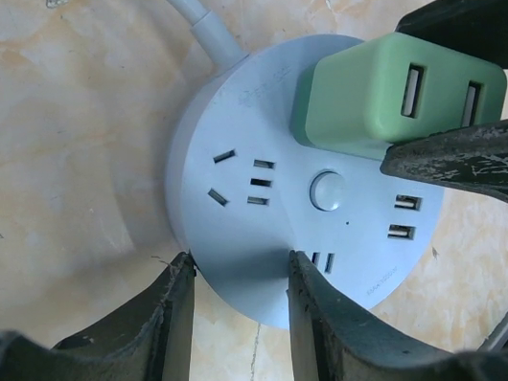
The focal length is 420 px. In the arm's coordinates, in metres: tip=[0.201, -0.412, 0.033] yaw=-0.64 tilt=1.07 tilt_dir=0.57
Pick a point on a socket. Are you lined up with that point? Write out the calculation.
Socket: pixel (259, 227)
Going straight down, the gripper lands at: (240, 261)
Gap right in the picture ≈ 0.002 m
Gap up in the picture ≈ 0.012 m
Picture right, in the arm's axes = (cos(yaw), sin(yaw)) = (cos(-0.64), sin(-0.64)) = (0.802, -0.597)
Picture up, in the arm's axes = (-sin(yaw), cos(yaw)) = (0.597, 0.802)
Move = gap right × picture right + gap up × picture up = 0.002 × (0.802, -0.597) + 0.012 × (0.597, 0.802) = (0.009, 0.008) m
New position = tip + move = (0.201, -0.412) + (0.009, 0.008) = (0.210, -0.404) m
Length of the move = √(0.009² + 0.008²) = 0.012 m
Lined up (within 0.02 m)? 0.012 < 0.02, so yes
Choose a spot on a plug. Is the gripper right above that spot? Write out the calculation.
Plug: pixel (364, 97)
Going straight down, the gripper lands at: (240, 261)
Gap right in the picture ≈ -0.005 m (measured parallel to the ground, though from here the point appears right of the landing spot)
Gap up in the picture ≈ 0.040 m
Picture right, in the arm's axes = (cos(yaw), sin(yaw)) = (cos(-0.64), sin(-0.64)) = (0.802, -0.597)
Picture up, in the arm's axes = (-sin(yaw), cos(yaw)) = (0.597, 0.802)
Move = gap right × picture right + gap up × picture up = -0.005 × (0.802, -0.597) + 0.040 × (0.597, 0.802) = (0.020, 0.035) m
New position = tip + move = (0.201, -0.412) + (0.020, 0.035) = (0.221, -0.377) m
Length of the move = √(0.020² + 0.035²) = 0.040 m
Lined up (within 0.02 m)? 0.040 ≥ 0.02, so no
